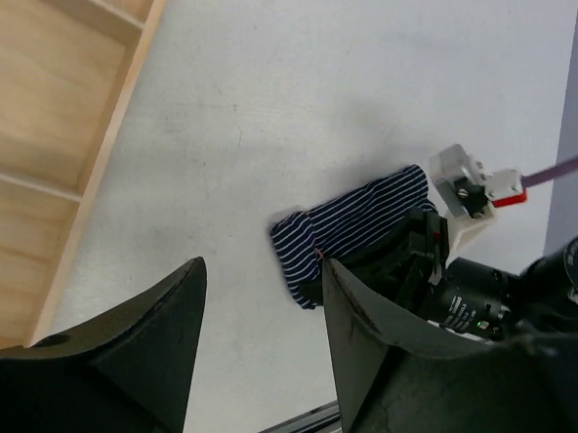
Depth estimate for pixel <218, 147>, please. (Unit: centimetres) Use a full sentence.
The distance from the camera to pixel <218, 147> is 31.3 cm.
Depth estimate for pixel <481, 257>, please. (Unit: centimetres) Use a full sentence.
The distance from the camera to pixel <481, 257> is 55.3 cm.
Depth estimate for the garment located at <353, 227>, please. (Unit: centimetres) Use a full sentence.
The distance from the camera to the garment located at <353, 227> is 38.2 cm.
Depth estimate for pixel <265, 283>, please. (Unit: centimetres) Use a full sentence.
The distance from the camera to pixel <265, 283> is 35.9 cm.
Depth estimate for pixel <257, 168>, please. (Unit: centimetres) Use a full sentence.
The distance from the camera to pixel <257, 168> is 33.6 cm.
